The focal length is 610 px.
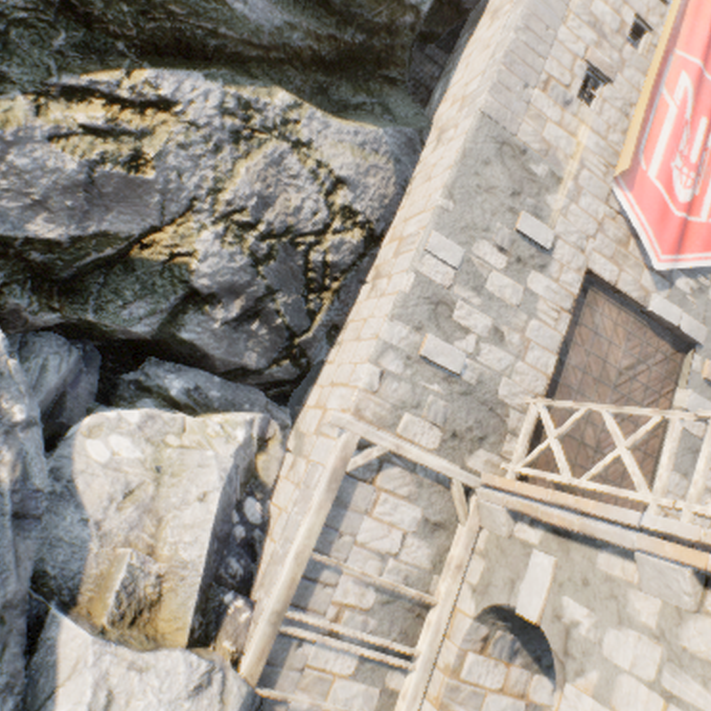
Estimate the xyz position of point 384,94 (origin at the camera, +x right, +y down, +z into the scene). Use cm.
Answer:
(57, -501, 1121)

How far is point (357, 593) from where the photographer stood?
28.1ft

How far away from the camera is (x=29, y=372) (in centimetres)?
794

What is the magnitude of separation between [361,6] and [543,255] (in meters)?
5.47

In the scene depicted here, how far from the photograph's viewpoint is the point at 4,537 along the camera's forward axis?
21.9ft

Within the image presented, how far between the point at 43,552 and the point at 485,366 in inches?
236

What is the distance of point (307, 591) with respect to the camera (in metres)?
8.30

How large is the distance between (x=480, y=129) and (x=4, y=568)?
8.26 meters

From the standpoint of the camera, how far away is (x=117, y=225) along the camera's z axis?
7.96 meters

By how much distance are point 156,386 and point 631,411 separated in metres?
6.45

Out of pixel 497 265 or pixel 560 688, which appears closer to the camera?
pixel 560 688

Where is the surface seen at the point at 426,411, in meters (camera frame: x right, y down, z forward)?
(1.07, 0.76, 8.98)

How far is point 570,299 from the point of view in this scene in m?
10.0

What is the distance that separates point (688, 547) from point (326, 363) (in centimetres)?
610

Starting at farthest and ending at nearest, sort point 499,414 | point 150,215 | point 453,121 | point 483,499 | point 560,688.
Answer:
1. point 453,121
2. point 499,414
3. point 483,499
4. point 150,215
5. point 560,688

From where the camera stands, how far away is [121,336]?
8764mm

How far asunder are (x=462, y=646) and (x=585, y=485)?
289cm

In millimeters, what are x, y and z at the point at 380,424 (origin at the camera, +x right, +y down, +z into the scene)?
(392, 906, 8718)

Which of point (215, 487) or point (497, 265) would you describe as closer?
point (215, 487)

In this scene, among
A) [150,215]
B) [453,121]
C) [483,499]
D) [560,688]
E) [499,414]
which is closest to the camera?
[560,688]

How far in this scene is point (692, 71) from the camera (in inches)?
432

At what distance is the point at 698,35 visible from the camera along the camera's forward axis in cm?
1113
